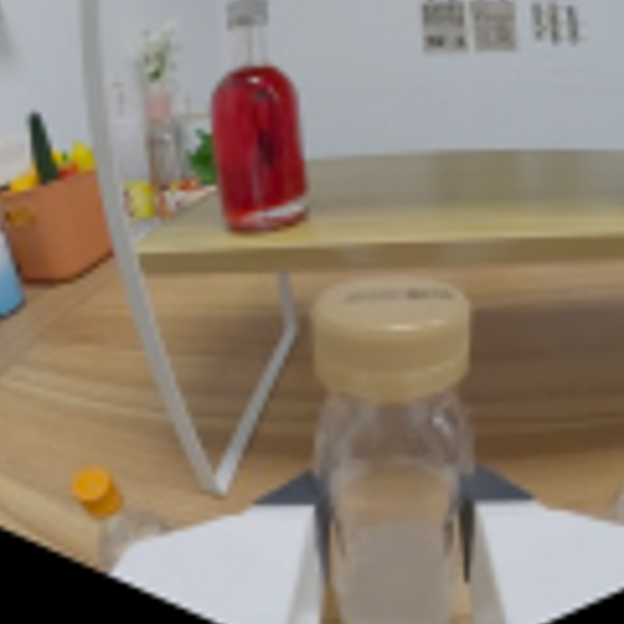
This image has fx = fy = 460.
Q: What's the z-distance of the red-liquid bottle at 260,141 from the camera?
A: Depth: 6.6 inches.
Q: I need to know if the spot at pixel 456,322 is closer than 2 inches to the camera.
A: No.
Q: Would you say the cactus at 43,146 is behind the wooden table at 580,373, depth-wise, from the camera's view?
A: Yes.
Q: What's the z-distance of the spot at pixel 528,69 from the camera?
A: I'd say 61.2 inches.
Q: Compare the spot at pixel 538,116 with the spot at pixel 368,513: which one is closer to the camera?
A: The spot at pixel 368,513 is in front.
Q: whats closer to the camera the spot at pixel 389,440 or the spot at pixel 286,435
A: The spot at pixel 389,440 is in front.
